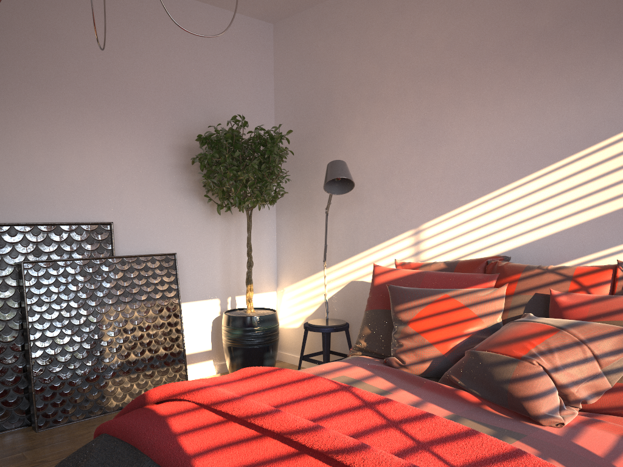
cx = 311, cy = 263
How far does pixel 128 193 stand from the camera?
3.81 meters

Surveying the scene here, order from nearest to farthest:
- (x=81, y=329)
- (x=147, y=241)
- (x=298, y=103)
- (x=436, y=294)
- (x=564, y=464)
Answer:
(x=564, y=464)
(x=436, y=294)
(x=81, y=329)
(x=147, y=241)
(x=298, y=103)

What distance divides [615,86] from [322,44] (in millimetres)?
2223

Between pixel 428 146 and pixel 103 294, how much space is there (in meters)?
2.34

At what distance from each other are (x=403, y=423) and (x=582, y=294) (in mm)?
1259

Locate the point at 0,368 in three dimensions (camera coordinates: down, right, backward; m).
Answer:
(0.62, -1.84, -3.19)

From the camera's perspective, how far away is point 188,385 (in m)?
2.02

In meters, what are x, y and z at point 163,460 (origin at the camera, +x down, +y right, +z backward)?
(0.62, -0.47, -1.70)

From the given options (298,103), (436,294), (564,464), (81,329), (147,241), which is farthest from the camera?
(298,103)

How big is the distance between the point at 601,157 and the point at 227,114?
275cm

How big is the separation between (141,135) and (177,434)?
2.63m

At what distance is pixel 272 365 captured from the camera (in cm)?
409

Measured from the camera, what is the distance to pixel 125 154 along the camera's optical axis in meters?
3.78

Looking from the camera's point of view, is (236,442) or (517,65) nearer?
(236,442)

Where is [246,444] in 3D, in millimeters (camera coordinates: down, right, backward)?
(575, -208, -1710)

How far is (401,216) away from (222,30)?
2088 millimetres

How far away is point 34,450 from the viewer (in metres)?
2.95

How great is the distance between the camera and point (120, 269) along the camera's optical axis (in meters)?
3.62

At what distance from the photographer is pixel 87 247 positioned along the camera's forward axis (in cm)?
355

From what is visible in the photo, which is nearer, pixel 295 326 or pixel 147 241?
pixel 147 241

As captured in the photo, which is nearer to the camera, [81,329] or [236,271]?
[81,329]

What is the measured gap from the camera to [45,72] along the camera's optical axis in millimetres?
3398

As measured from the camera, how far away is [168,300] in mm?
3839
